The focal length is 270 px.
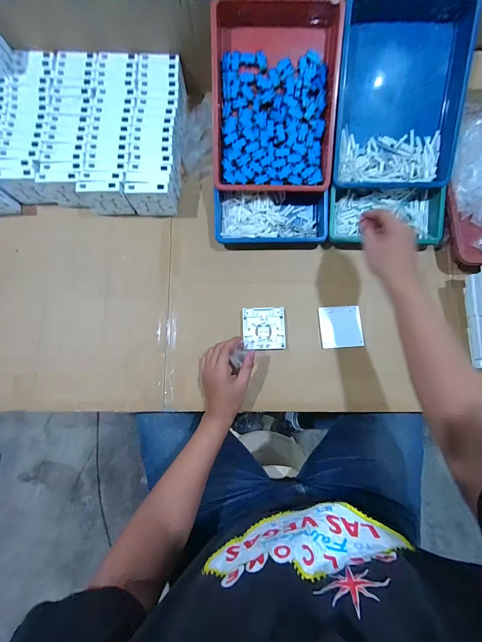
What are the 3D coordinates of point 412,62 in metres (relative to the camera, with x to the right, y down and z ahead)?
(0.333, -0.502, 0.529)

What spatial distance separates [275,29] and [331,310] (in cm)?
55.9

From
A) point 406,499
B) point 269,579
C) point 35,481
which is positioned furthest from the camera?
point 35,481

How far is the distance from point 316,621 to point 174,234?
0.624 m

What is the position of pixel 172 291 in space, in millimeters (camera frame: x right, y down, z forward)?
(-149, -64, 593)

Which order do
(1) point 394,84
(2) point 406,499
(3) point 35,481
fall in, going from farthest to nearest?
(3) point 35,481 > (1) point 394,84 > (2) point 406,499

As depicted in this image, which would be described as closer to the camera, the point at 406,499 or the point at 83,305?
the point at 406,499

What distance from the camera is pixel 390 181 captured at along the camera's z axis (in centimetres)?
57.3

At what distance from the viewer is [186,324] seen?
1.944 feet

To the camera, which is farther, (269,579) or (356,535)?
(356,535)

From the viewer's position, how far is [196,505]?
408 millimetres

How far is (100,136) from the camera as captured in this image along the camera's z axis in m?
0.556

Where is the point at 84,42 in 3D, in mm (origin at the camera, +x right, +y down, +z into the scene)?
(-335, -598, 585)

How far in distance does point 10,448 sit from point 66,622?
4.041 ft

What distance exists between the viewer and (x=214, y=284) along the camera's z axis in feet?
2.025

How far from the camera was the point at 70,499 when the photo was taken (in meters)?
1.176

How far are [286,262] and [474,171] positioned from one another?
1.389 ft

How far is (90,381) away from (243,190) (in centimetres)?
51.3

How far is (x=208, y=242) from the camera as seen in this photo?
0.614 m

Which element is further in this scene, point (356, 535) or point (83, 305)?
point (83, 305)

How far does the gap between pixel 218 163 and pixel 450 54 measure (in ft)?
1.585

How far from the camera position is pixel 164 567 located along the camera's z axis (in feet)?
1.116

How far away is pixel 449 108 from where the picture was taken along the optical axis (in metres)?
0.539
